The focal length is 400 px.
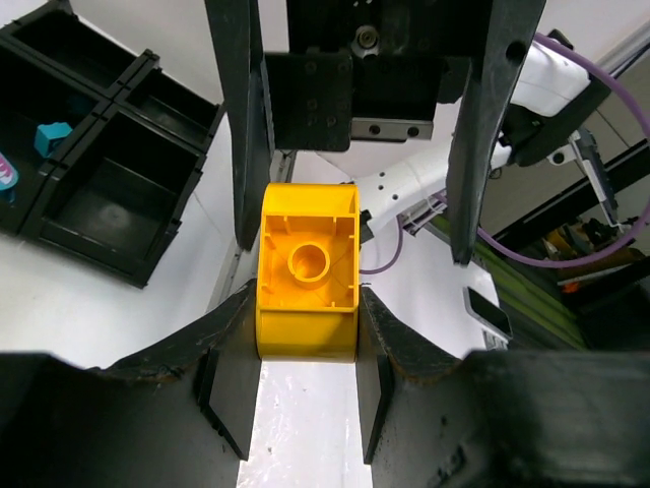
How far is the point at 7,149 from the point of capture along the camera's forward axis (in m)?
0.429

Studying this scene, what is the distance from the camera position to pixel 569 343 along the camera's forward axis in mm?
3548

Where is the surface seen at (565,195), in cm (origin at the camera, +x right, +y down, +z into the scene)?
(191.6, -41.4, 315.4)

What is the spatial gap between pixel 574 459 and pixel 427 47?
0.578 ft

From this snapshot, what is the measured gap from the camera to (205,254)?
1.706 ft

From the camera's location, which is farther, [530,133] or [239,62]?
[530,133]

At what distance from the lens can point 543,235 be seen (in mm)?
3442

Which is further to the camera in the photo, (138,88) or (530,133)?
(138,88)

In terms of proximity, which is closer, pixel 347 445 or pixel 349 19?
pixel 347 445

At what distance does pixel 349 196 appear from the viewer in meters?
0.135

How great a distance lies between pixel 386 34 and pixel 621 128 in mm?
3222

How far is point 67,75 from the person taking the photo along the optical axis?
0.435 m

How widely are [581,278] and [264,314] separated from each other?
485.5 cm

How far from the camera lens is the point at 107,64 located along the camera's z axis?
57.8 centimetres

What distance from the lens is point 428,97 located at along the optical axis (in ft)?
0.632

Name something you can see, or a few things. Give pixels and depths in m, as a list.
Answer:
- cyan lego (51,137): 0.430 m

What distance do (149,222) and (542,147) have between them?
1.565ft

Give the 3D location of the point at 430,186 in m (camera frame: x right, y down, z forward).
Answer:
(0.134, -0.078, 0.508)
